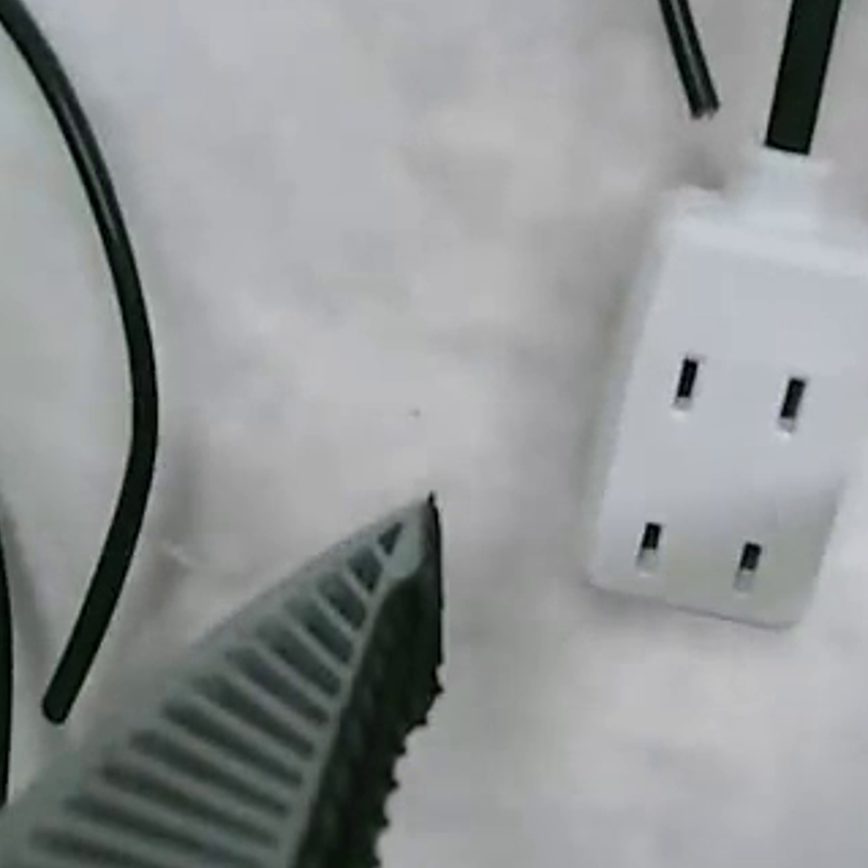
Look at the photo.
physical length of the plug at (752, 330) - 6 centimeters
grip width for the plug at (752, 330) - 3 centimeters
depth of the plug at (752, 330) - 14 centimeters
